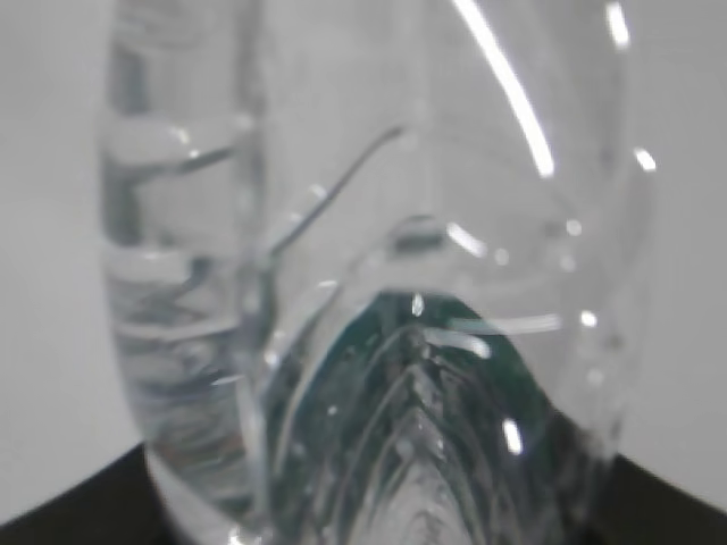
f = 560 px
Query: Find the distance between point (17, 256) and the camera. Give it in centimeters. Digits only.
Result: 33.4
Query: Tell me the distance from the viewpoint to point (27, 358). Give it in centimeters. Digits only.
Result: 34.7
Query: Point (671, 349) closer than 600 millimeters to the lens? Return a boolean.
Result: true
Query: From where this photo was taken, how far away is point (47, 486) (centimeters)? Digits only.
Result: 36.9
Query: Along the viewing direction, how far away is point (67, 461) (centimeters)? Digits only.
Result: 38.5
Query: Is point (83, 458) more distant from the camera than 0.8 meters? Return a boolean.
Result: false
